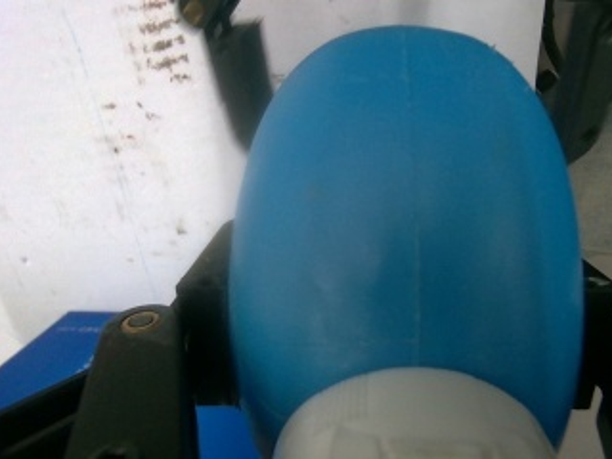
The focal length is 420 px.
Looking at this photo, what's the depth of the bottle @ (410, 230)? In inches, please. ~2.6 in.
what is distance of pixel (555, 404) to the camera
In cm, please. ~6.6 cm.
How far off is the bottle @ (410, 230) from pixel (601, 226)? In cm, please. ~39.8 cm.
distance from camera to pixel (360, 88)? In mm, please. ~74 mm.
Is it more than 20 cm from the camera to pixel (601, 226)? Yes.
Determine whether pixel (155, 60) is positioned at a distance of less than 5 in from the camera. No.
